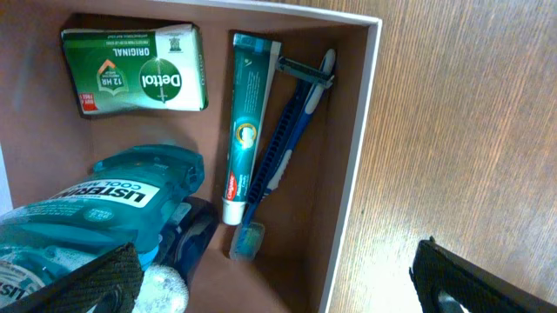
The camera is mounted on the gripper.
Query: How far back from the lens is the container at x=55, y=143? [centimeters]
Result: about 19.0 centimeters
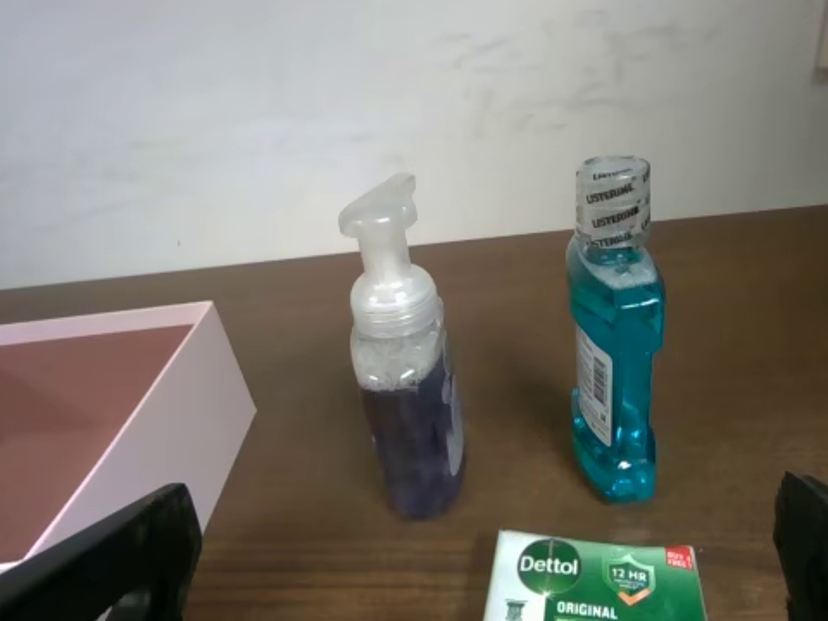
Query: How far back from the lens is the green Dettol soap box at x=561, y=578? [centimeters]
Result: about 23.3 centimeters
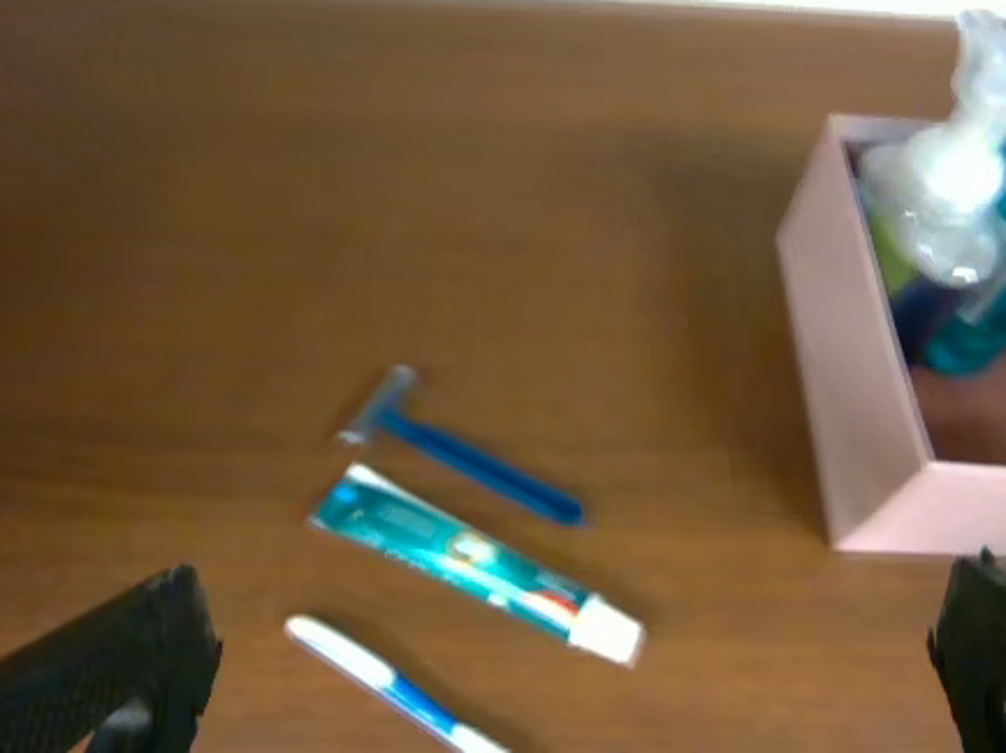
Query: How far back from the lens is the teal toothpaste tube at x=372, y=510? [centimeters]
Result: about 32.8 centimeters
